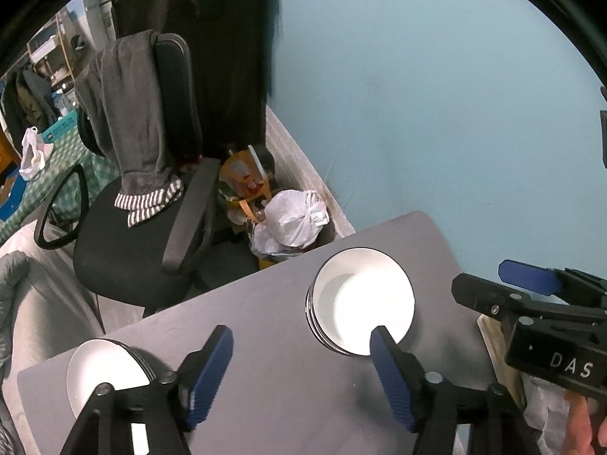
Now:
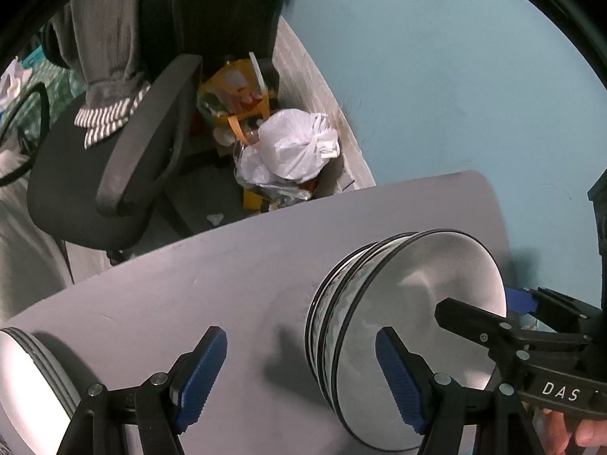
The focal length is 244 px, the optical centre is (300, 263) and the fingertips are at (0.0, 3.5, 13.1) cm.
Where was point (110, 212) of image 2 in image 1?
[173, 272]
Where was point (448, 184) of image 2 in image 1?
[401, 223]
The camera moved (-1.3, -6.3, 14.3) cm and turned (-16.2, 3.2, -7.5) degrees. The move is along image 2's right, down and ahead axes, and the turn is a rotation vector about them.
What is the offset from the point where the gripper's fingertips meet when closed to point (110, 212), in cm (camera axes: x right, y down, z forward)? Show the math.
Same point in image 1: (173, 272)
Lens distortion: too large to triangulate
Depth ≈ 21.8 cm
Right of the camera ≈ -22.3 cm
Down from the camera ≈ -6.1 cm
From the fingertips = (right, down, depth) - fingertips = (-22.3, -6.1, 21.8) - (0.0, 3.5, 13.1) = (-22.3, -9.6, 8.7) cm
If I closed now, would that point be between the fingertips? no
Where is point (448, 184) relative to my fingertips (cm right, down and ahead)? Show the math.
Same point in image 1: (401, 223)
Lens distortion: too large to triangulate
Depth ≈ 21.5 cm
Right of the camera ≈ 15.7 cm
Down from the camera ≈ -8.4 cm
From the fingertips = (right, down, depth) - fingertips = (15.7, -8.4, 21.5) - (0.0, 3.5, 13.1) = (15.7, -11.9, 8.4) cm
If I closed now, would that point be between the fingertips? no
